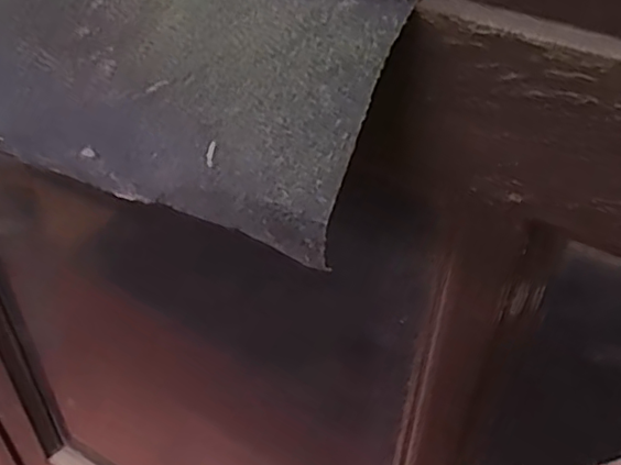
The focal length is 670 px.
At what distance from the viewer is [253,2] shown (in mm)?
182

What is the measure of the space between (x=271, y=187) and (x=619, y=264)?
4.02 inches

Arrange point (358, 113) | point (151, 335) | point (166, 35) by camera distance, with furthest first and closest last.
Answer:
point (151, 335)
point (166, 35)
point (358, 113)

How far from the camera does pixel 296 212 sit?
0.17 meters

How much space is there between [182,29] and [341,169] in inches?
2.43

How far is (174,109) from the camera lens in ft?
0.60

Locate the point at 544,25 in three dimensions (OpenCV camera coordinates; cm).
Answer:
(5.4, -4.7, 15.6)

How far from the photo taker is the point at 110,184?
0.673ft

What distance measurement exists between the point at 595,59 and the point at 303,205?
0.08 meters

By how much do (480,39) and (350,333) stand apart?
139 mm

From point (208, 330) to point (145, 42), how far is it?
518mm

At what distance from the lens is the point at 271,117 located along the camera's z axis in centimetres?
17.2

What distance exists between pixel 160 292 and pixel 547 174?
1.683 feet

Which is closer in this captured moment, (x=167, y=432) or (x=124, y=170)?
(x=124, y=170)

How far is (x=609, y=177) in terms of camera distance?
0.17 m

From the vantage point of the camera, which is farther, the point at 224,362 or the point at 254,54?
the point at 224,362

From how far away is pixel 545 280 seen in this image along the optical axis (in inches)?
8.02

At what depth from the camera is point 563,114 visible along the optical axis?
16.3 centimetres

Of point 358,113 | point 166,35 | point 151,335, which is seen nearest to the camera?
point 358,113

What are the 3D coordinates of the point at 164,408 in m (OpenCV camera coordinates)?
(-0.146, 0.178, 0.668)

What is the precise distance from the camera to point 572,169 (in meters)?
0.17

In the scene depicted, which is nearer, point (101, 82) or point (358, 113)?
point (358, 113)

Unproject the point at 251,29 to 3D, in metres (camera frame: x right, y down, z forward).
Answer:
(-0.015, -0.052, 0.180)
